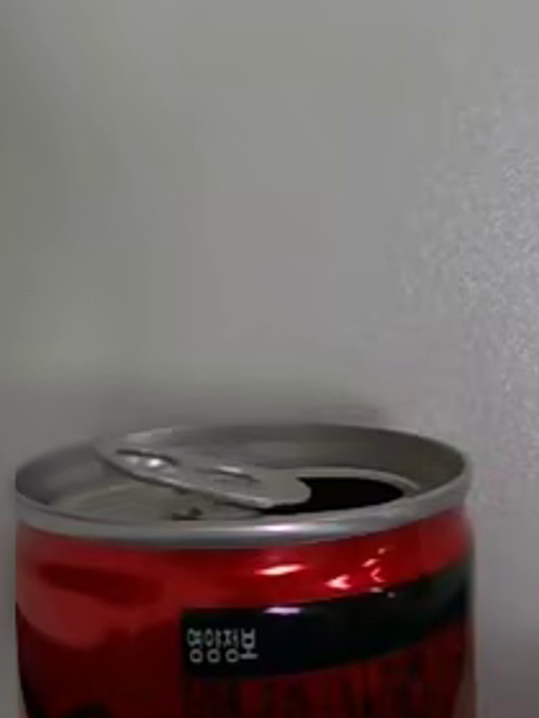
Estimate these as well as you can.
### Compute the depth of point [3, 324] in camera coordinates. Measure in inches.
Roughly 5.6 inches

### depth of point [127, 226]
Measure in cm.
Roughly 14.0 centimetres

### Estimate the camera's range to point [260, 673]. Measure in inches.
Roughly 3.7 inches

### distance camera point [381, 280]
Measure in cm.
Roughly 13.7 centimetres

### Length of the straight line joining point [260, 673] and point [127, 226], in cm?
Roughly 6.9 centimetres

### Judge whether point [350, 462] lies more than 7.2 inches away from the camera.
No

